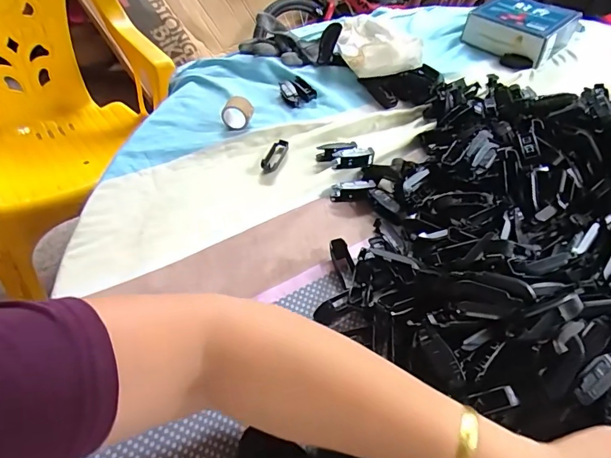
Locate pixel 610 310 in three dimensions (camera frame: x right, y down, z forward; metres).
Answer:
(0.240, 0.064, 0.335)

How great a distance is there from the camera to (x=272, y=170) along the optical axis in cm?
51.2

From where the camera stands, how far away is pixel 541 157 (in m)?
0.464

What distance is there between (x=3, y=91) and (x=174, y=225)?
3.910 feet

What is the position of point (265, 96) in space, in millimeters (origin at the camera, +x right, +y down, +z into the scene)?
(-56, -189, 634)

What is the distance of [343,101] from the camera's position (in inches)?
24.51

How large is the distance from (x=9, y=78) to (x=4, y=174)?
33.8 cm

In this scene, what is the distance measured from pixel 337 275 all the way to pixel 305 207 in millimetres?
91

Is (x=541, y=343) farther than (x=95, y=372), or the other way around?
(x=541, y=343)

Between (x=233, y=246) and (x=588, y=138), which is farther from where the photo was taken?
(x=588, y=138)

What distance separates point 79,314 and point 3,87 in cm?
140.0

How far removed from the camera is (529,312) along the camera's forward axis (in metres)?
0.325

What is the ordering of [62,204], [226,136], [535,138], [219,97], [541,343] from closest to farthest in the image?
[541,343] → [535,138] → [226,136] → [219,97] → [62,204]

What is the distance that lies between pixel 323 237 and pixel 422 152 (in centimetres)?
20.1

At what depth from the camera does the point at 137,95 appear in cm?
215.6

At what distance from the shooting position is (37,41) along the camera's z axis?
1.344m

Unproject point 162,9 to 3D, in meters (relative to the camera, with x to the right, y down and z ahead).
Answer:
(-0.674, -1.042, 2.139)

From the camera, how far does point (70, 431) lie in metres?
0.214

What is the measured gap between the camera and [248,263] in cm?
40.8

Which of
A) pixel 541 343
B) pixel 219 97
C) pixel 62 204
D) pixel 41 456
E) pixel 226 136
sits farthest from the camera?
pixel 62 204

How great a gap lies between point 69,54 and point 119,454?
4.556 feet

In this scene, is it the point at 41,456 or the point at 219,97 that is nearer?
the point at 41,456

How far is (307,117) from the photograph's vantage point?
23.46 inches
